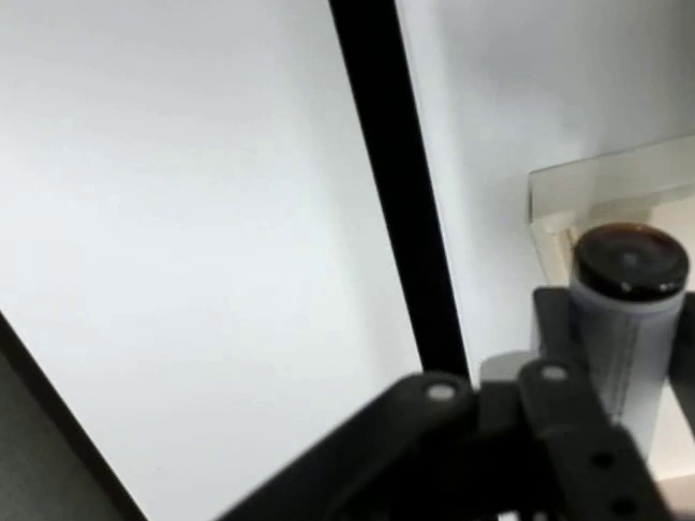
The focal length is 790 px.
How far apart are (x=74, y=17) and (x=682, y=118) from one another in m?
0.179

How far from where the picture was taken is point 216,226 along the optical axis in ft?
0.928

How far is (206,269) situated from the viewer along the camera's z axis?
296mm

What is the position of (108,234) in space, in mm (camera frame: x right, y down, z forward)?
(-81, -9, 293)

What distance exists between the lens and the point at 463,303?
0.286m

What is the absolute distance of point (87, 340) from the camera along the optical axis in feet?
1.085

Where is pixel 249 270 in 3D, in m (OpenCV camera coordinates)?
(-0.034, 0.004, 0.294)

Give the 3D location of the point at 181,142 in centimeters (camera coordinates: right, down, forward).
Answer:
(-5.1, -3.8, 26.2)

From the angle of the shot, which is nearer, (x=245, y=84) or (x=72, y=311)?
(x=245, y=84)

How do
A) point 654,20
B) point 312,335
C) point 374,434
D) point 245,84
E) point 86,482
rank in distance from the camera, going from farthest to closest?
point 86,482 → point 312,335 → point 245,84 → point 654,20 → point 374,434

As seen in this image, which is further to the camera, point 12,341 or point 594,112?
point 12,341

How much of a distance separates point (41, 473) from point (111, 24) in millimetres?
238

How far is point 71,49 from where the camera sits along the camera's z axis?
0.248 meters

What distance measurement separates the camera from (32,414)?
388 millimetres

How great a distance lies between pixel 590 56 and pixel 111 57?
0.141 meters

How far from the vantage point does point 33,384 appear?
1.234 ft

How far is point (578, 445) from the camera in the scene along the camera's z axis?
0.318 feet

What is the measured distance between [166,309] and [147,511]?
0.472ft

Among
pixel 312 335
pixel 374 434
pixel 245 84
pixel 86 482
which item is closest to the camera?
pixel 374 434

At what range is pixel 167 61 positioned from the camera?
0.245 meters

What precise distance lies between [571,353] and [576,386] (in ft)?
0.053

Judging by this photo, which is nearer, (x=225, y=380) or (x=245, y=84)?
(x=245, y=84)

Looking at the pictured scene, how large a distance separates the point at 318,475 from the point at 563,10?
15.8cm
